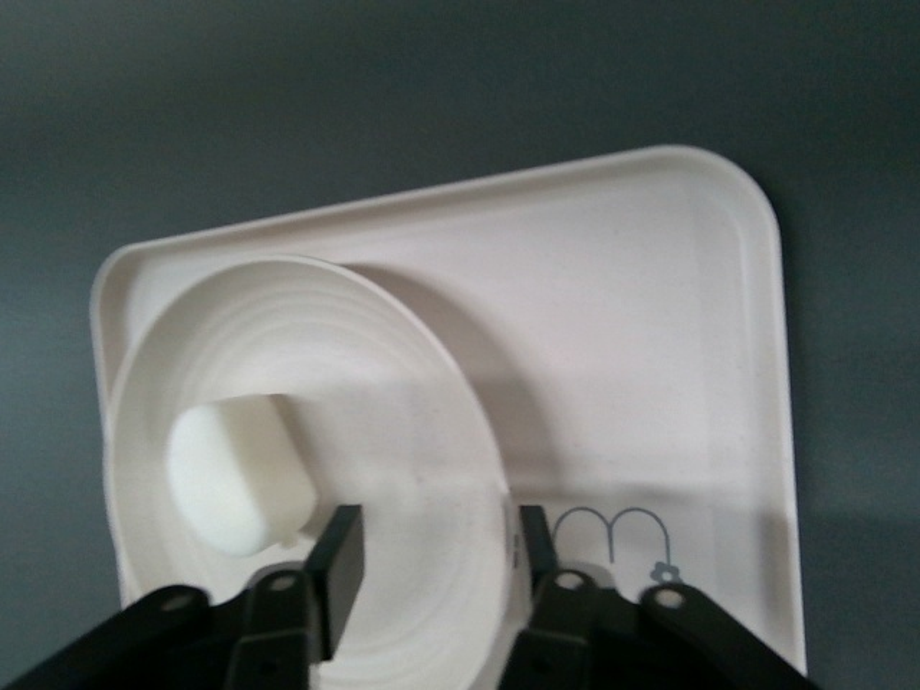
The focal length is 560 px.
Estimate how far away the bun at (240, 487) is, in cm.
20.7
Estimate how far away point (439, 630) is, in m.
0.212
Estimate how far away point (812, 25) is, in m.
0.161
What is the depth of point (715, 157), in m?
0.169
